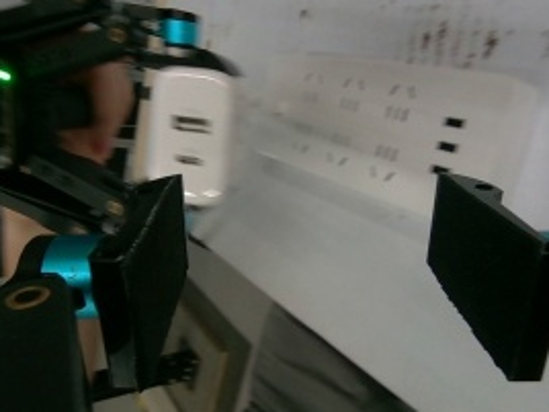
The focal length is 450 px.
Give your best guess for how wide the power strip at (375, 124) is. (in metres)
0.088 metres
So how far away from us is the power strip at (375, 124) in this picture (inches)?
11.7 inches
